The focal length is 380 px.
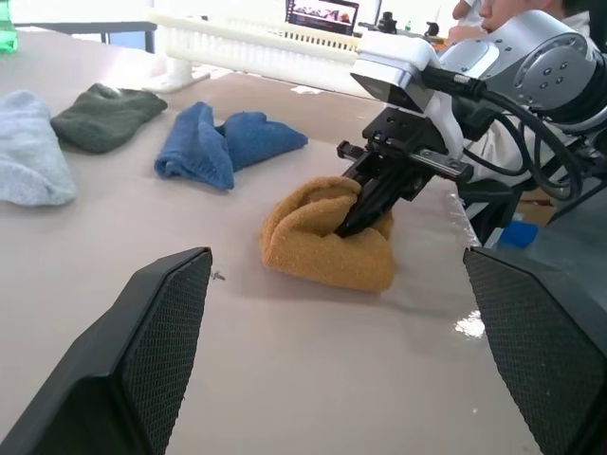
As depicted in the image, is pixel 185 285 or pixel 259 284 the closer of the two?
pixel 185 285

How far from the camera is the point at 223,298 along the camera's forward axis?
19.9cm

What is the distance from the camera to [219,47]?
42.9cm

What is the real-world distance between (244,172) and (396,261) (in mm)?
160

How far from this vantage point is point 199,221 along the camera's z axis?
258 millimetres

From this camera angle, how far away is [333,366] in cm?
17.2

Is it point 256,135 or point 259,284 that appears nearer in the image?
point 259,284

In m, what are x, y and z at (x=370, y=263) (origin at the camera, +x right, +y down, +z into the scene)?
(0.039, 0.020, 0.218)

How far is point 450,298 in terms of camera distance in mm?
230

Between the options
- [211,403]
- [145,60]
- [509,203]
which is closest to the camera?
[211,403]

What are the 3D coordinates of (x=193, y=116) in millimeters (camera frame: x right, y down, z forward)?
(-106, -110, 361)

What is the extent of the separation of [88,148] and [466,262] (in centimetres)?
32.8

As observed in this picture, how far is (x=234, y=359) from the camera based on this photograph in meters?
0.166

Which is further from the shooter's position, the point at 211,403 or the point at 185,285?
the point at 211,403

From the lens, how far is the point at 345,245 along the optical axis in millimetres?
224

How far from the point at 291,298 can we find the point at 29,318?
0.124m

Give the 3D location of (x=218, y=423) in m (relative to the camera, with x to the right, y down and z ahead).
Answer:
(-0.032, 0.074, 0.141)

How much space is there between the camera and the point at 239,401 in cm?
15.0

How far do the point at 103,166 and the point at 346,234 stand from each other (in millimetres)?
209

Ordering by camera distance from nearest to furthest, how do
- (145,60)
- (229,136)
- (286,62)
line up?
1. (229,136)
2. (286,62)
3. (145,60)

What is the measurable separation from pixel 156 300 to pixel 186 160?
0.826ft

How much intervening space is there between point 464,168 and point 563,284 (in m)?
0.165

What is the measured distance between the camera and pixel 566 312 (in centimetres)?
6.4
